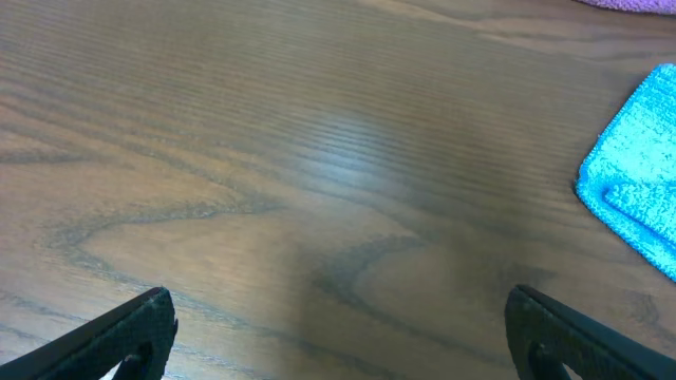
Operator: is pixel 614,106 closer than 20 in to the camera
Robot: yes
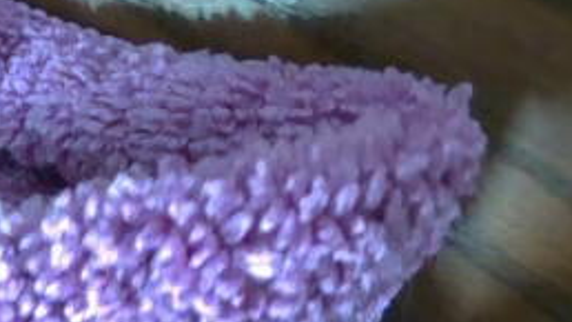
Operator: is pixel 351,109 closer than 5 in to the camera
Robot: yes
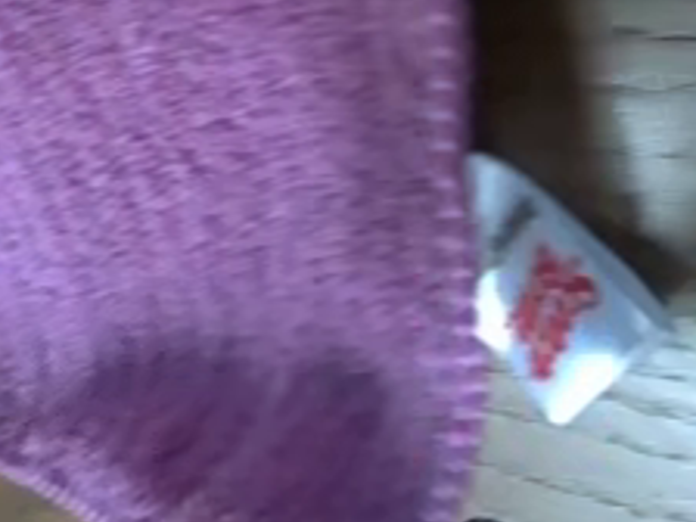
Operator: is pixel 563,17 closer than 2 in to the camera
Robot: no
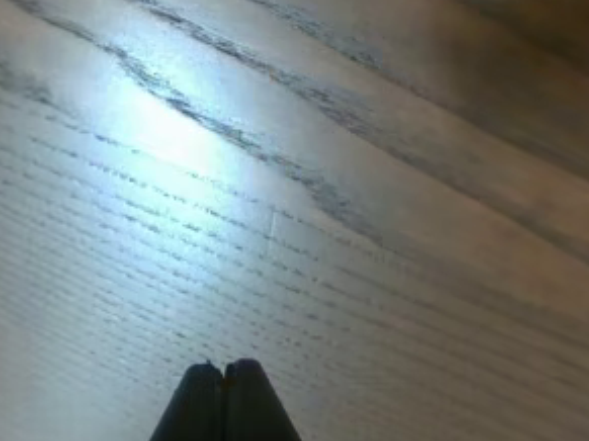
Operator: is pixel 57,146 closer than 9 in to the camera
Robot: yes
